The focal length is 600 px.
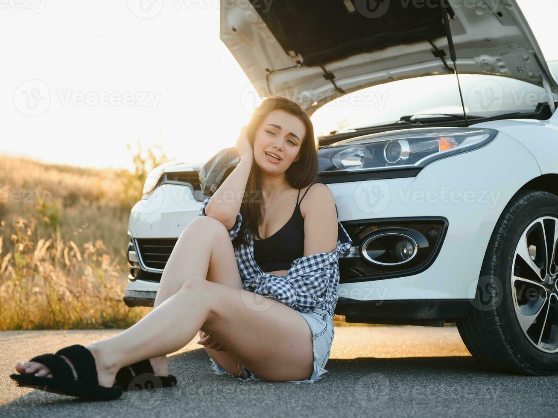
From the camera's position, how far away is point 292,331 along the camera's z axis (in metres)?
2.38

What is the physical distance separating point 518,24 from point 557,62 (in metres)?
1.34

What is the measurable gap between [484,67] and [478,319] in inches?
57.3

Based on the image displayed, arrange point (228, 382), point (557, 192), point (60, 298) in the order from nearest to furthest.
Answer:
point (228, 382)
point (557, 192)
point (60, 298)

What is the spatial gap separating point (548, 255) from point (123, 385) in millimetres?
1994

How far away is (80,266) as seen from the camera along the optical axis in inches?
370

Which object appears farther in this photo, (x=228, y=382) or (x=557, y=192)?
(x=557, y=192)

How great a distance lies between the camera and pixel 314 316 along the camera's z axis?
251cm

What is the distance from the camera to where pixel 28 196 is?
4.63 metres

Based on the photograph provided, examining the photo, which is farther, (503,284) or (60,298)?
(60,298)

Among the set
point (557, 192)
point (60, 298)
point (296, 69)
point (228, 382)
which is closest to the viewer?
point (228, 382)

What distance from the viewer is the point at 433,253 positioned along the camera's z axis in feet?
8.40

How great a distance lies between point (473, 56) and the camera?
10.6ft

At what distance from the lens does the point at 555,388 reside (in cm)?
250

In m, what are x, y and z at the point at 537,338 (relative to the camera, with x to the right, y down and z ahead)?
(1.19, 0.60, 2.73)

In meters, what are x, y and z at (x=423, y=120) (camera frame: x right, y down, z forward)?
(0.83, -0.51, 3.42)

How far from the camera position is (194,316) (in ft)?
7.17

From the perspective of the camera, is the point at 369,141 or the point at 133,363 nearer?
the point at 133,363

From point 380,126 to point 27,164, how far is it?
21.7m

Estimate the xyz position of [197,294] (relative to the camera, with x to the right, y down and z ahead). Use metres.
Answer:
(-0.30, 0.32, 2.22)

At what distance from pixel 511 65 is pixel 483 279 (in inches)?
48.3

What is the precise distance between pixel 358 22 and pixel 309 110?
0.90 meters
